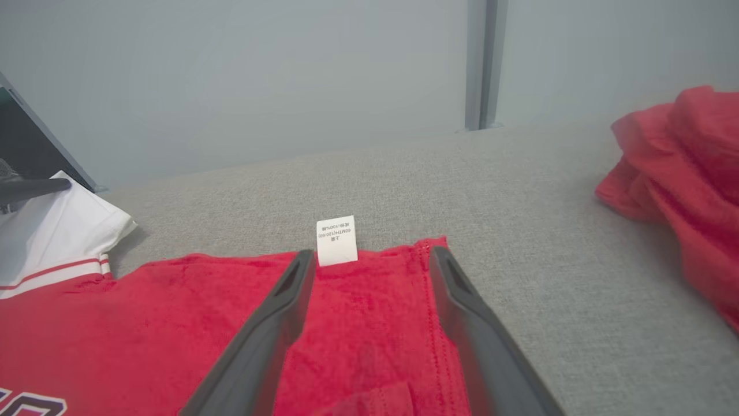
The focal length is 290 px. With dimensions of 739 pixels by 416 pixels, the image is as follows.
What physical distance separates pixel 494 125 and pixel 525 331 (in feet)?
1.864

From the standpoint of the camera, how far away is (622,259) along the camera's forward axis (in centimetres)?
16.0

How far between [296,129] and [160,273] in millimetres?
506

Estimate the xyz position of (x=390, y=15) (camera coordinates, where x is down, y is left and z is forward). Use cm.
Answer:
(-37.1, -3.6, 48.0)

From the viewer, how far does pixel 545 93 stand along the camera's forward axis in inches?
21.76

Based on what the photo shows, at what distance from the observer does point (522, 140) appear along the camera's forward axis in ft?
0.951

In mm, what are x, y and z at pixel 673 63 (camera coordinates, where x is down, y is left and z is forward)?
(-318, -569, 498)

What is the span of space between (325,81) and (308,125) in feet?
0.323

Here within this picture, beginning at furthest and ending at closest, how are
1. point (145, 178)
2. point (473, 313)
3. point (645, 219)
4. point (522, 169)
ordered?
1. point (145, 178)
2. point (522, 169)
3. point (645, 219)
4. point (473, 313)

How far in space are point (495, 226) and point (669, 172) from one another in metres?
0.093

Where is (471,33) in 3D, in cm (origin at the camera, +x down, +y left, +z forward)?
(-35.0, -17.9, 49.4)

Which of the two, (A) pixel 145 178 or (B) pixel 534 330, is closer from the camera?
(B) pixel 534 330

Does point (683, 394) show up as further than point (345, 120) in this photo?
No

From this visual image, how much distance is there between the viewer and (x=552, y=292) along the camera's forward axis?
5.98 inches

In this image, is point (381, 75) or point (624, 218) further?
point (381, 75)

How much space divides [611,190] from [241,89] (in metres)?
0.623

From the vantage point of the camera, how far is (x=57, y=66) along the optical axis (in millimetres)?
540

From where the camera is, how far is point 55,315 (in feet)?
0.597

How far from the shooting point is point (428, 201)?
0.228 metres

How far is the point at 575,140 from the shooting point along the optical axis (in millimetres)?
274

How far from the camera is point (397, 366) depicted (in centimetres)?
13.1

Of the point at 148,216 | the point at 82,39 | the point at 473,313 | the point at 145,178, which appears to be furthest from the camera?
the point at 145,178

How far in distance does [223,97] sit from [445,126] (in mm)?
466
